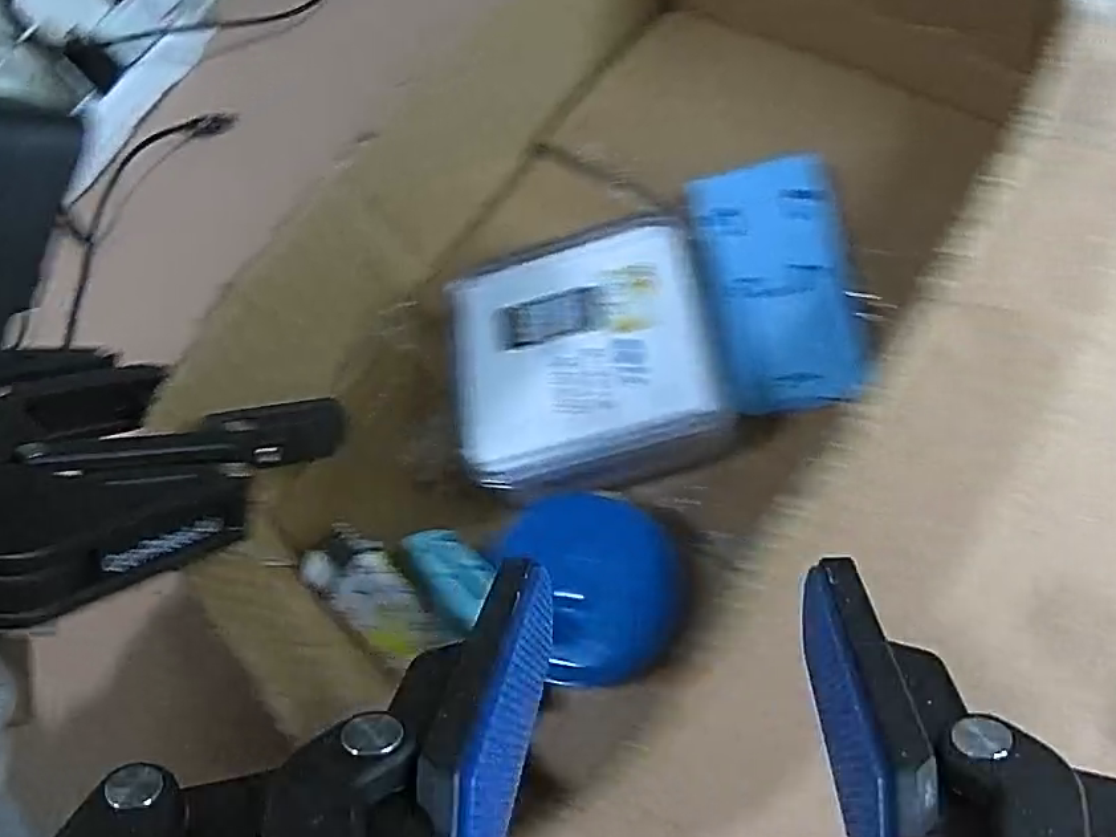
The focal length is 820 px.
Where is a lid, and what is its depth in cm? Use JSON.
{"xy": [597, 589], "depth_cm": 19.7}
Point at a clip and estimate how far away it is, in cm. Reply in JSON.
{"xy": [447, 568], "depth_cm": 20.7}
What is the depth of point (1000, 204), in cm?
16.6
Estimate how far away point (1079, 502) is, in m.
0.195
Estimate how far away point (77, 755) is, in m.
0.236
